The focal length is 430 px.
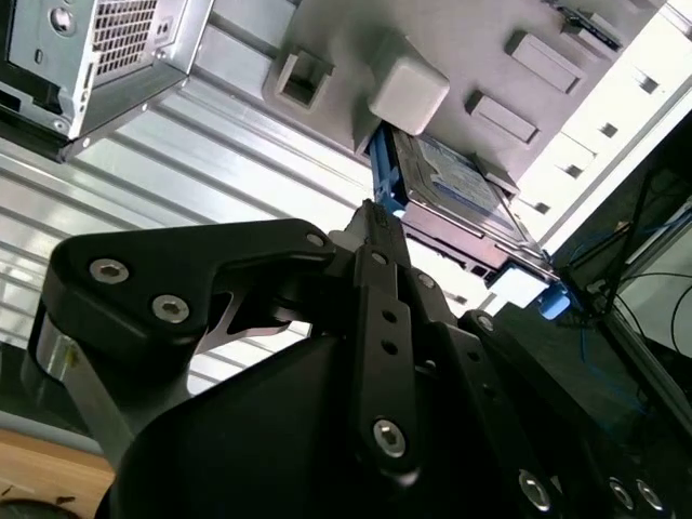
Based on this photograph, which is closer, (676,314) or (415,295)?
(415,295)

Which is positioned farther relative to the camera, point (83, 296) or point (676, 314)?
point (676, 314)

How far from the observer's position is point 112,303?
0.069 m

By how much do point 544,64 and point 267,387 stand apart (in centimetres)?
31.8

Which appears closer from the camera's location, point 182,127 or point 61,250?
point 61,250

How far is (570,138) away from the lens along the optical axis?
346mm

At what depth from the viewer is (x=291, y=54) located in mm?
272

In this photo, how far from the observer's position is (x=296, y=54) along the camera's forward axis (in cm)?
27.8

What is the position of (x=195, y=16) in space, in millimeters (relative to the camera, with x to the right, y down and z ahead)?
(-102, -164, 290)

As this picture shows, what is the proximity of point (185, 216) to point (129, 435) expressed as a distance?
0.347m

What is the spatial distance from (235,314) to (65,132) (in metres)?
0.135

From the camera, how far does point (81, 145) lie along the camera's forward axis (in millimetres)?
192

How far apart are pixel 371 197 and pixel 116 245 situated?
0.308 meters

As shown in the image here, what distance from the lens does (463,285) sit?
42.9cm

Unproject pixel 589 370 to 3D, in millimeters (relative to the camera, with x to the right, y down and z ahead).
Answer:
(953, 441, 1648)

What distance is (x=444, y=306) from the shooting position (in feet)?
0.385

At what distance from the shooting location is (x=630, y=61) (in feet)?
1.027

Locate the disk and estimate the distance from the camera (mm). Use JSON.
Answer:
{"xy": [454, 178], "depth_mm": 272}
